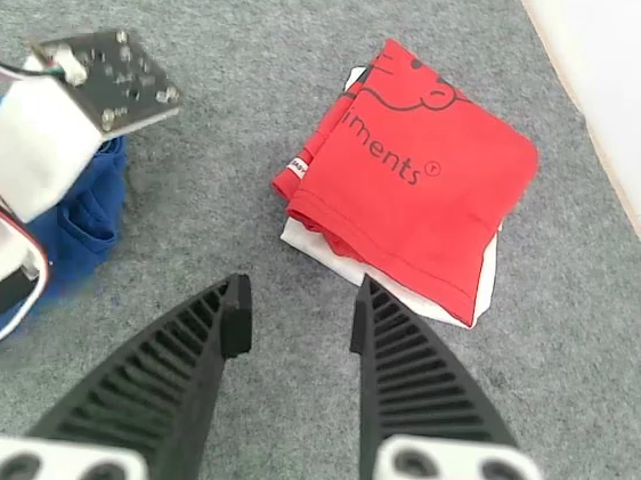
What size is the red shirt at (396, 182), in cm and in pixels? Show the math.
True span ≈ 16.9 cm
Edge pixels: (318, 126), (496, 254)
Span in the image = √((496 - 318)² + (254 - 126)²) = 219 px
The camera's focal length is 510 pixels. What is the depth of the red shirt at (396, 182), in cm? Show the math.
Depth = focal length · true span / span in the image = 510 · 16.9 / 219 = 39.4 cm
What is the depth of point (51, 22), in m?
0.36
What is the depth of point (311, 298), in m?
0.34
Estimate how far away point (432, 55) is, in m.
0.46
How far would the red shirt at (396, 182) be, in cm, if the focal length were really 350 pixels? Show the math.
Depth = focal length · true span / span in the image = 350 · 16.9 / 219 = 27.0 cm
